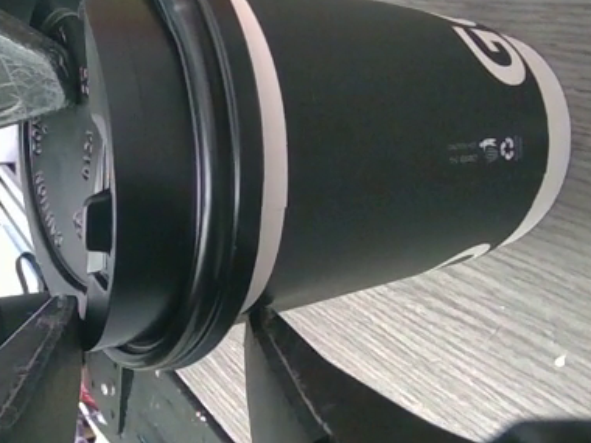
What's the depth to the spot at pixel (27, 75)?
13.8 cm
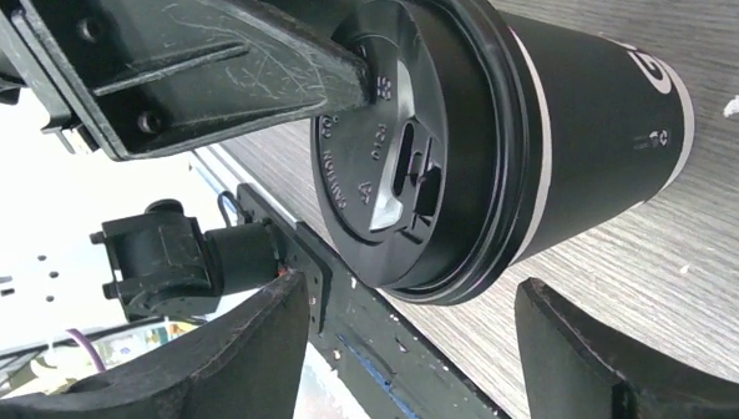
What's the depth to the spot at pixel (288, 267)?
50.7 cm
